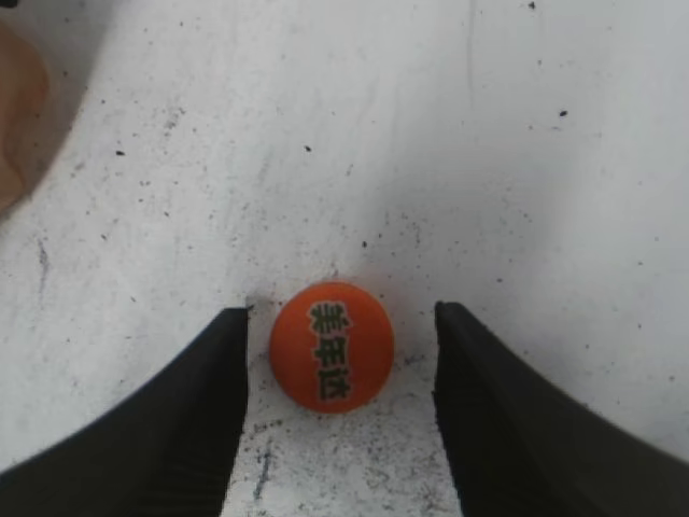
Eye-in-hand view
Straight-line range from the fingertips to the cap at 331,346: 0.4 centimetres.
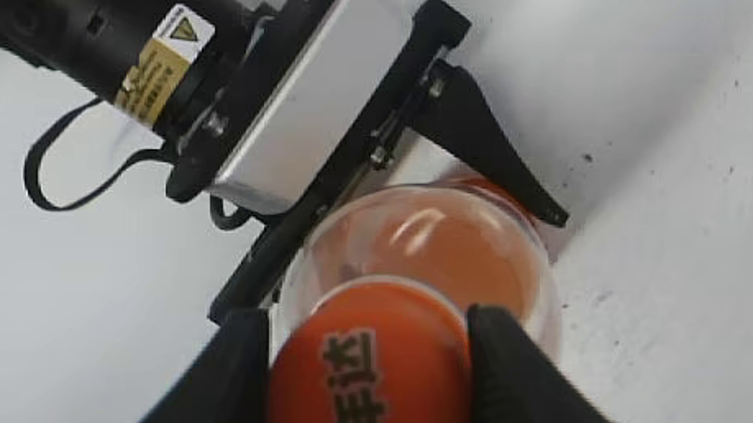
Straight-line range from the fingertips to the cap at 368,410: 1.3 centimetres.
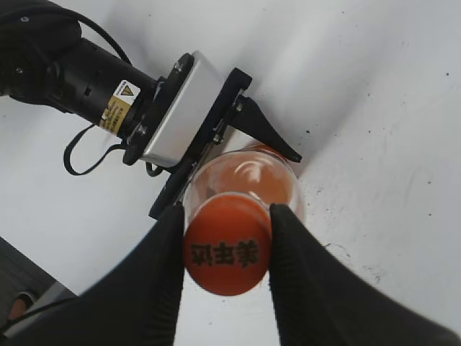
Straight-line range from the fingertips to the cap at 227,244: 1.8 centimetres.
